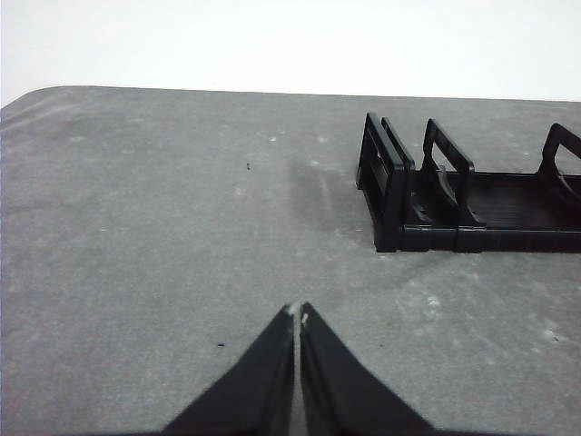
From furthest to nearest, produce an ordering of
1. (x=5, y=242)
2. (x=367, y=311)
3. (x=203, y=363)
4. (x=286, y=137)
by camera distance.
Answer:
1. (x=286, y=137)
2. (x=5, y=242)
3. (x=367, y=311)
4. (x=203, y=363)

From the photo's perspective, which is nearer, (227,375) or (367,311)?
(227,375)

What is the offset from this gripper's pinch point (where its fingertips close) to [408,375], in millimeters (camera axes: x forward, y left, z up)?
(119, -64, -62)

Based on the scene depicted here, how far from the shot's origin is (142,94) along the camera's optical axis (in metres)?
0.66

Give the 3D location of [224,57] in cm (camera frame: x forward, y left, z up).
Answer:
(67.5, 11.9, 26.3)

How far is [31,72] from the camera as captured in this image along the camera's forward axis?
2.196ft

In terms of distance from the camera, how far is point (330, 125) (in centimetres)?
58.2

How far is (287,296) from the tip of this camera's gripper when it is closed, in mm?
171

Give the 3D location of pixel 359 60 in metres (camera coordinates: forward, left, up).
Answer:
(0.688, -0.104, 0.263)

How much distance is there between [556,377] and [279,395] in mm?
230

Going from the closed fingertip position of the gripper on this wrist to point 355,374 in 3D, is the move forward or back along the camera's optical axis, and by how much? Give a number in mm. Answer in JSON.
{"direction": "back", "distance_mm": 41}

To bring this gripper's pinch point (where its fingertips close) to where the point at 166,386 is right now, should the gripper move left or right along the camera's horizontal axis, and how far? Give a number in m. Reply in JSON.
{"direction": "left", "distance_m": 0.073}

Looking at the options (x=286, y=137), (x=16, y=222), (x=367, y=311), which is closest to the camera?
(x=367, y=311)

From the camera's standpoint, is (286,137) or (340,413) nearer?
(340,413)

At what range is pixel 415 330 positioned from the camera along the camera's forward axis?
0.27 metres

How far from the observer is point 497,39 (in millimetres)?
681

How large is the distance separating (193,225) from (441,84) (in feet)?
1.79

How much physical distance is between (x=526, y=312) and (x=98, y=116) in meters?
0.55

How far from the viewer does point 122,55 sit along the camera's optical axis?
2.183ft

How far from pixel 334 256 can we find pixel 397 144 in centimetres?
10.3

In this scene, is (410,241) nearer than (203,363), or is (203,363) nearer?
(203,363)

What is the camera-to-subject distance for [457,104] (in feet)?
2.27

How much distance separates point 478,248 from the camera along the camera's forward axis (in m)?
0.34

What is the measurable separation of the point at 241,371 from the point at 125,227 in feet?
0.99

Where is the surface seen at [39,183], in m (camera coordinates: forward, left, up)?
(0.410, 0.255, 0.035)

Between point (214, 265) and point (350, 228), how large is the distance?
0.413 feet

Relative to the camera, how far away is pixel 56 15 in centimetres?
63.2
